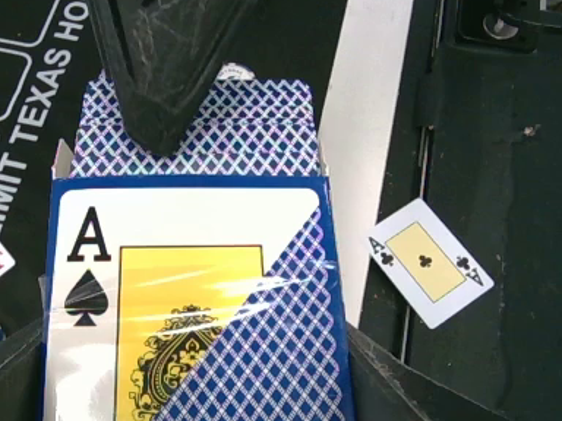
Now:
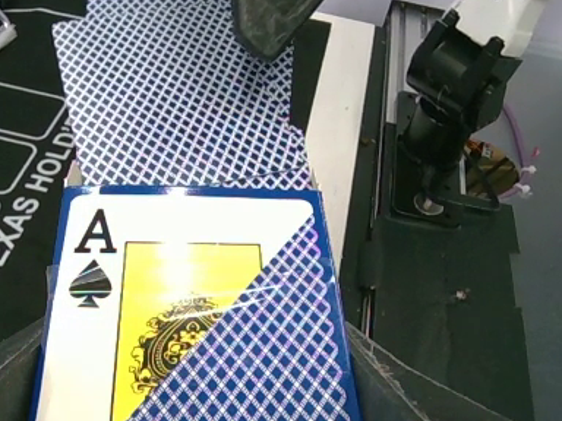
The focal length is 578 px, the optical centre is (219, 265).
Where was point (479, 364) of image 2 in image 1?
[543, 207]
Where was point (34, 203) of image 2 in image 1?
[66, 55]
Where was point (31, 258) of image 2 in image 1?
[70, 115]
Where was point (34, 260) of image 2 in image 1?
[73, 118]
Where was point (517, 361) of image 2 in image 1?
out of view
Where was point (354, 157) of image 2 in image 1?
out of view
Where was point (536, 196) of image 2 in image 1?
out of view
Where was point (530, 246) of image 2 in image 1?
out of view
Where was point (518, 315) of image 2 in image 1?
out of view
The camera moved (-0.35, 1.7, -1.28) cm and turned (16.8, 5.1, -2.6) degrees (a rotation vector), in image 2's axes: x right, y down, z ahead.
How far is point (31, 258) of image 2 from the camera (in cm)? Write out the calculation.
Match in image 1: (70, 115)
Lens distortion: small
Without the rotation = (70, 115) rotated by (-16.8, -5.1, 2.6) degrees = (23, 278)
Parallax in y = 278 − 258 = 20 px
Pixels from centre = 278 − 265 = 13 px
Depth = (focal length × move down − pixels from centre × move ahead) ÷ parallax = (578 × 1.7 − 13 × (-1.28)) ÷ 20 = (982.6 − (-16.64)) ÷ 20 = 999.24 ÷ 20 = 50.0 cm
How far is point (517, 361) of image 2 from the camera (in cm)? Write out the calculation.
Match in image 1: out of view, so can't triangulate
Estimated depth ≈ 47.9 cm
